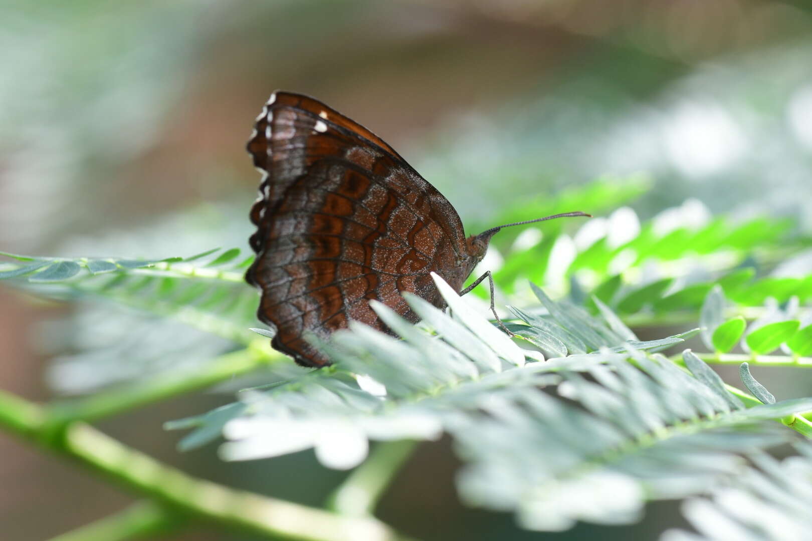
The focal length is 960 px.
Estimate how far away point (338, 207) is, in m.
0.11
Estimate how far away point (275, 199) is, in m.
0.11
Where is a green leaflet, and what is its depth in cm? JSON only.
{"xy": [771, 336], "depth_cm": 9.4}
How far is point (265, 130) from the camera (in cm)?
11.1
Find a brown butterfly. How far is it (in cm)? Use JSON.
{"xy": [345, 227], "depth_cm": 11.5}
